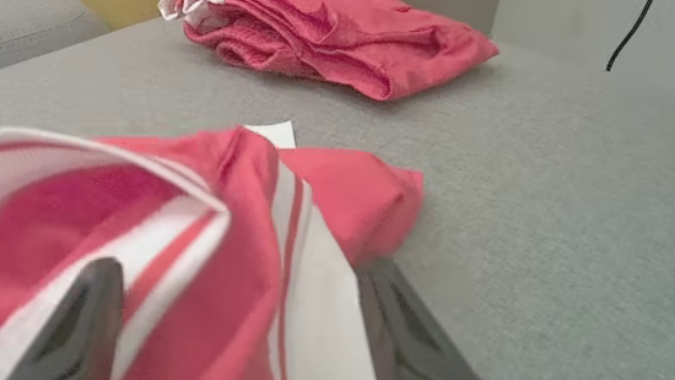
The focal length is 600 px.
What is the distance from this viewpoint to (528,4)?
3.333 feet

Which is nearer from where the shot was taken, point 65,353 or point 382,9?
point 65,353

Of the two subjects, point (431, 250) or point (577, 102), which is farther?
point (577, 102)

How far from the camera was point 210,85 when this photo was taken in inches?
14.19

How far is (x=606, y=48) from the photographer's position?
98.5 centimetres

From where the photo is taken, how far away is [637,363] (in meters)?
0.232

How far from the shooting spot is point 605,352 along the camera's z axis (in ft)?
0.764

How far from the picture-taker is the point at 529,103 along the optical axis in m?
0.401

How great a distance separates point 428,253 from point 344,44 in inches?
6.08

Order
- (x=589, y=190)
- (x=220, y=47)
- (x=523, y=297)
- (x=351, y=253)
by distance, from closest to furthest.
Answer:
(x=351, y=253) → (x=523, y=297) → (x=589, y=190) → (x=220, y=47)

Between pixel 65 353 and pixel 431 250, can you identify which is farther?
pixel 431 250

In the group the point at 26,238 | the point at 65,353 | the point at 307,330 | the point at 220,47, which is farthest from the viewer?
the point at 220,47

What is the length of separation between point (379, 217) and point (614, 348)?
0.102m

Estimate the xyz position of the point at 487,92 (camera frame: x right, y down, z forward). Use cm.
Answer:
(9.4, -6.1, 40.7)

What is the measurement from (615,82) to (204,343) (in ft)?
1.416

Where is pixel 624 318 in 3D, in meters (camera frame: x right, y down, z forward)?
(0.111, 0.051, 0.251)

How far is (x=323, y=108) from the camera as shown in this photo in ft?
1.145

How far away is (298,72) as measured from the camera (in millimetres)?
374

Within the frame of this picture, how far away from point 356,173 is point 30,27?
0.483m

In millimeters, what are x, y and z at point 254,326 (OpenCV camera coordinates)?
(-16, 26, 114)

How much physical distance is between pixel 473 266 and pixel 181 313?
0.165m

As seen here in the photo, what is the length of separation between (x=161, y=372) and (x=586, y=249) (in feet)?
0.737

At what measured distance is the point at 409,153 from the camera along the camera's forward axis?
31.8 centimetres
